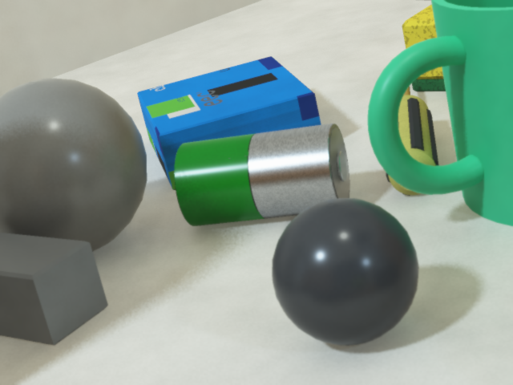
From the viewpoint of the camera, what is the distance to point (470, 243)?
0.377 m

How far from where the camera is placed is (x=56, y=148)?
40.2cm

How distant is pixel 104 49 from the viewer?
764 mm

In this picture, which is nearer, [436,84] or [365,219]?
[365,219]

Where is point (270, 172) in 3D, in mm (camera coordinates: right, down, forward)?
(5, -7, 415)

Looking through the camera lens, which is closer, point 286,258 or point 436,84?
point 286,258

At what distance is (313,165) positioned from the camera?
410mm

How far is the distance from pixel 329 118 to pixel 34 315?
0.695 feet

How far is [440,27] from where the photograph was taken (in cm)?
38.1

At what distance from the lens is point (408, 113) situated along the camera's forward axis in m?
0.458

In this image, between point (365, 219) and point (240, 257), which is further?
point (240, 257)

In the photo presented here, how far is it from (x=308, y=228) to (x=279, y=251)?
1.2 cm

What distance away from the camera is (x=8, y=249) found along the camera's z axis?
1.279 ft

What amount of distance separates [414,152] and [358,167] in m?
0.052

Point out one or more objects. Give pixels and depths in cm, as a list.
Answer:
- box [225, 107]: 49.6 cm
- mug [471, 106]: 37.6 cm

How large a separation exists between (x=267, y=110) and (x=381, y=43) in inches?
7.04

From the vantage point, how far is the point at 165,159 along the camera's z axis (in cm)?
48.3

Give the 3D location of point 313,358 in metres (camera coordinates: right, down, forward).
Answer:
(0.017, 0.048, 0.329)
